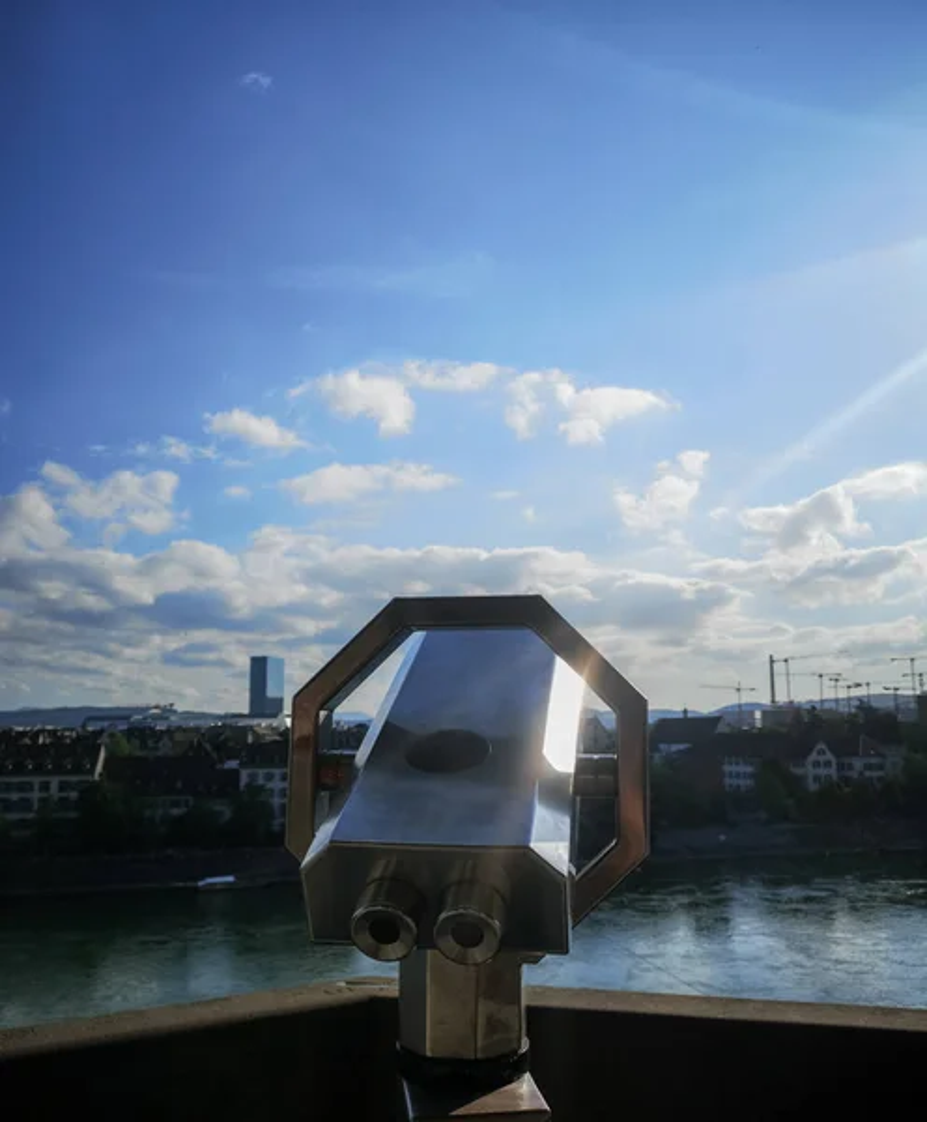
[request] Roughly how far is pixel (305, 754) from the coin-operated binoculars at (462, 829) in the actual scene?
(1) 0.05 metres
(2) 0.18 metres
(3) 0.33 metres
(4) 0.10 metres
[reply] 3
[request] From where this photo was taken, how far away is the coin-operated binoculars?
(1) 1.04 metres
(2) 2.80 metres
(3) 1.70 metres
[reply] 3
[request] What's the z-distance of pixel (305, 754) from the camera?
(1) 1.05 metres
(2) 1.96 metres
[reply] 2
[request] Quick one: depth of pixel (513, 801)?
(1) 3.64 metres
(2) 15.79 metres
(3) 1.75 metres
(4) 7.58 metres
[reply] 3
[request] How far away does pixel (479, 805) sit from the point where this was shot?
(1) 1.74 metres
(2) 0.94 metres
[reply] 1
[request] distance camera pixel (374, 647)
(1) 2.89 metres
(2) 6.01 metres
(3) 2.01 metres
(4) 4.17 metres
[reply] 3
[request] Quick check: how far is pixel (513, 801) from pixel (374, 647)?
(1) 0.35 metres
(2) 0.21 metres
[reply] 1
